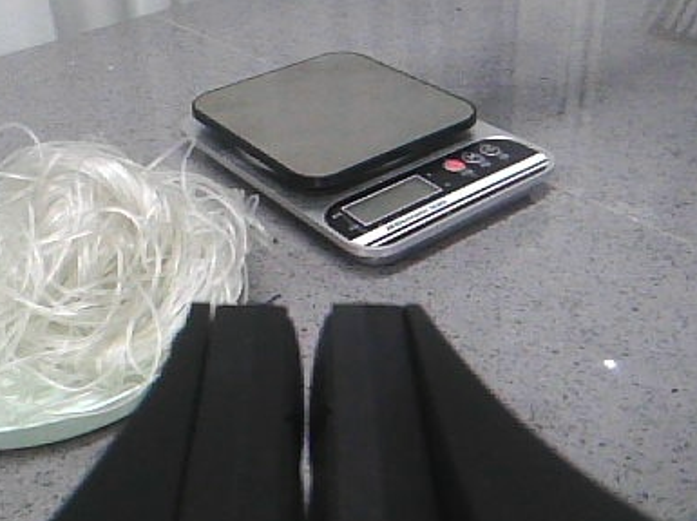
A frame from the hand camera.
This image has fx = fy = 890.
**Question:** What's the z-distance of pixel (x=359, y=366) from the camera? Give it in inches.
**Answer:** Looks like 4.1 inches.

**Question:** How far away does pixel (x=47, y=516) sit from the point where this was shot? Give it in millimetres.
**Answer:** The camera is 338 millimetres from pixel (x=47, y=516).

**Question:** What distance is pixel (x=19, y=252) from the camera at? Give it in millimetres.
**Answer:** 372 millimetres.

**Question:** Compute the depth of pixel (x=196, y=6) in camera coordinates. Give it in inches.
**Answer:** Roughly 33.2 inches from the viewpoint.

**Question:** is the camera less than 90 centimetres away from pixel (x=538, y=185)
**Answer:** yep

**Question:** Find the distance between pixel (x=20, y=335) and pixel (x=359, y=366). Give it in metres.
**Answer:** I'd say 0.291 metres.

